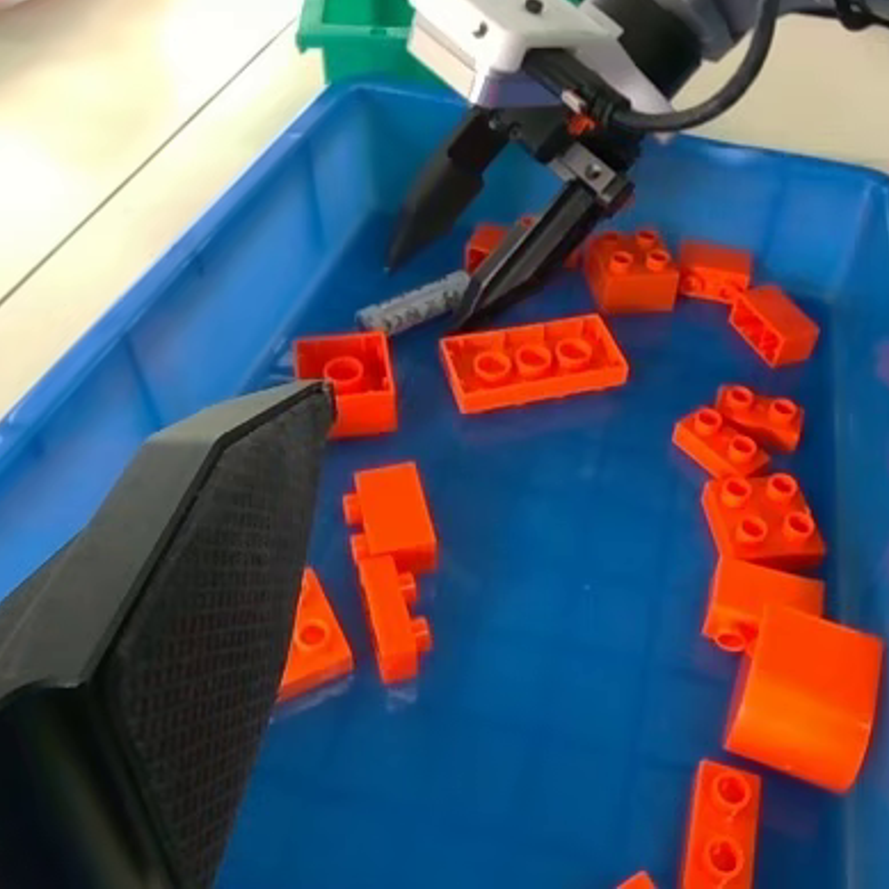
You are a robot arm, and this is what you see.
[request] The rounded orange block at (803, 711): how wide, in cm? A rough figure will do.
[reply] 3 centimetres
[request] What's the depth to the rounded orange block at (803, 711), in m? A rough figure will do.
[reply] 0.21 metres
